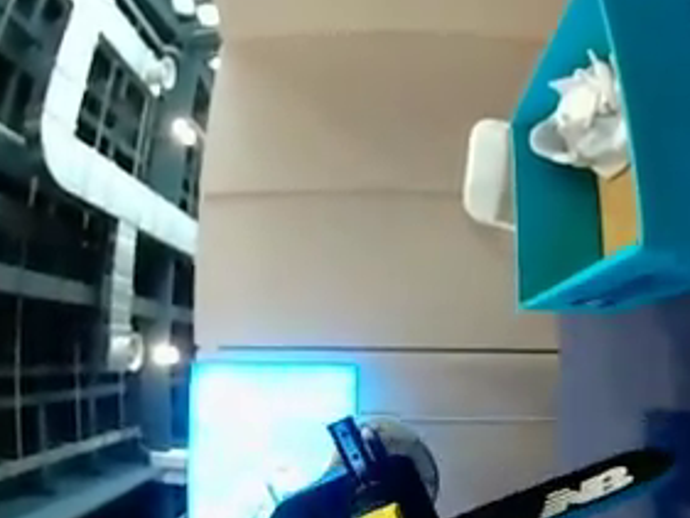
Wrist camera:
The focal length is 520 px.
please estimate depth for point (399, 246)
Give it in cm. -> approx. 210.5 centimetres
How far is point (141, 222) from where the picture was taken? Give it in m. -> approx. 5.348 metres
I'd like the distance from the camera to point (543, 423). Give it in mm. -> approx. 1971 millimetres
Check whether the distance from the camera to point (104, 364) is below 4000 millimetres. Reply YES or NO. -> NO
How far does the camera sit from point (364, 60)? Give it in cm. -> approx. 223.0 centimetres
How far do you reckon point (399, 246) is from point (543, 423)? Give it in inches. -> approx. 37.8 inches
